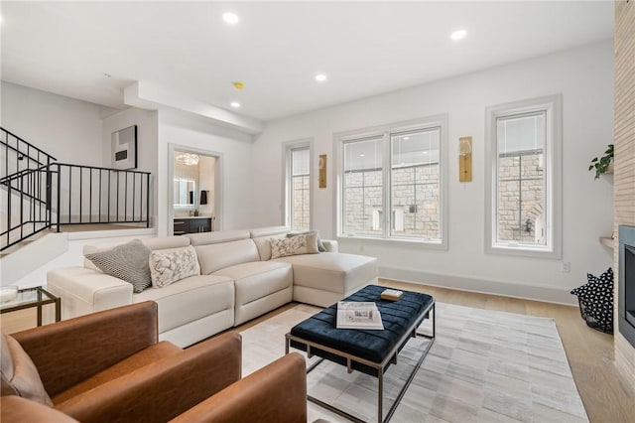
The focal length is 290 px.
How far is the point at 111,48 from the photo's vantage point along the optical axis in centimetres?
344

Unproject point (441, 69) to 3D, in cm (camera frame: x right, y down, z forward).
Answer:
(166, -191, 391)

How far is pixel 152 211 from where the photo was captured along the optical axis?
505 centimetres

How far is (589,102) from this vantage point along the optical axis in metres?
3.33

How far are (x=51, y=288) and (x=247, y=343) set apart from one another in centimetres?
167

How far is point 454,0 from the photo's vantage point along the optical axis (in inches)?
104

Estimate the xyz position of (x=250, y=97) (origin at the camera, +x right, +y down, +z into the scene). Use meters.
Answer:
(-1.15, -1.95, 5.00)

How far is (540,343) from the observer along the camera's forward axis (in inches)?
97.6

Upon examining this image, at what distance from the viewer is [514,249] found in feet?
12.2

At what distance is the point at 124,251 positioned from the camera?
249 cm

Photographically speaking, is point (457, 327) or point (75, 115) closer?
point (457, 327)

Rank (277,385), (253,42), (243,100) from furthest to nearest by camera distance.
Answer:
(243,100), (253,42), (277,385)

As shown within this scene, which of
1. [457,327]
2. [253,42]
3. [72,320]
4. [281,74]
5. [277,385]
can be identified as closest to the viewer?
[277,385]

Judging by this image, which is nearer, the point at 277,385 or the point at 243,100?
the point at 277,385

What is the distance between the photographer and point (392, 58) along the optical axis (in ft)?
12.0

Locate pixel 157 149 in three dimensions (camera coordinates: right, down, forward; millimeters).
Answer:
(-2694, -1043, 4898)

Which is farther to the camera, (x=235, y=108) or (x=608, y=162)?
(x=235, y=108)

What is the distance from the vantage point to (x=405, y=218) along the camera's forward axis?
472 cm

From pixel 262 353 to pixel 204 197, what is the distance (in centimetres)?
674

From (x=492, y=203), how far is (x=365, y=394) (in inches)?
126

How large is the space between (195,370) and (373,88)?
4499 mm

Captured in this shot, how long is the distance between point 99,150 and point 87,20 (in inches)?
159

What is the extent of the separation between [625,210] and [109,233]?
19.0ft
